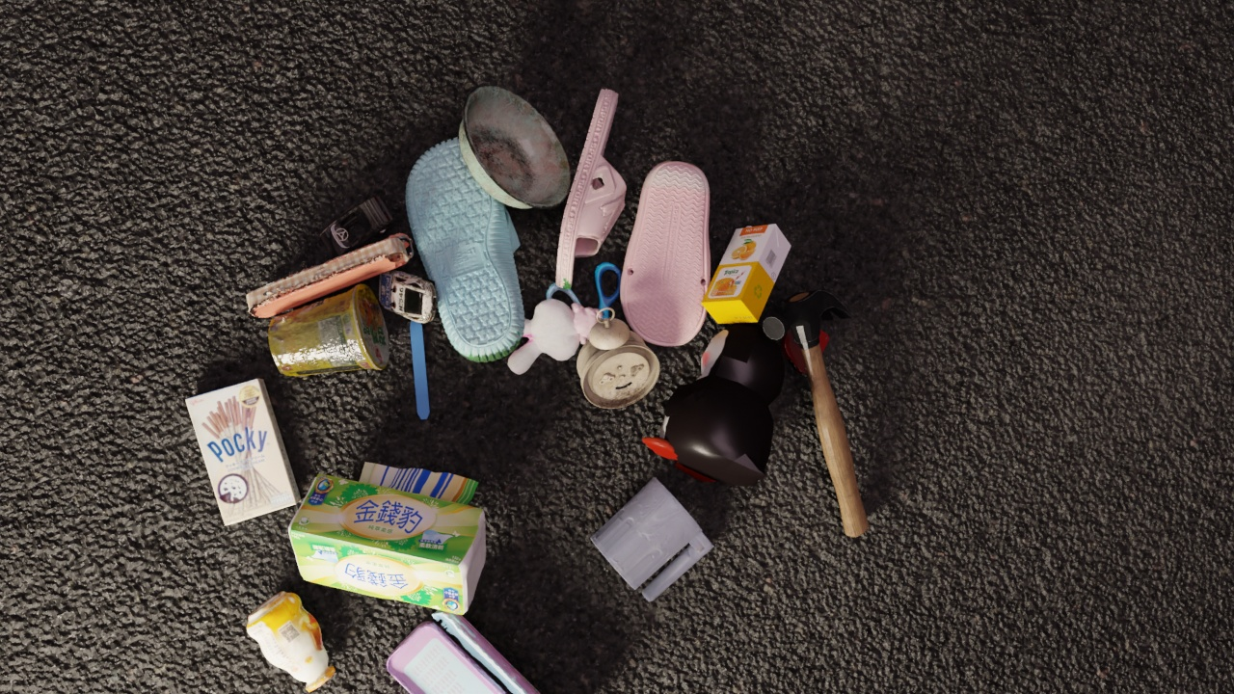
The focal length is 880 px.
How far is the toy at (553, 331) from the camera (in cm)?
104.0
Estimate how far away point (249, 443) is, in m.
0.98
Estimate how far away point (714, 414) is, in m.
0.95
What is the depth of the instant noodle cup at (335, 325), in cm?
98.5
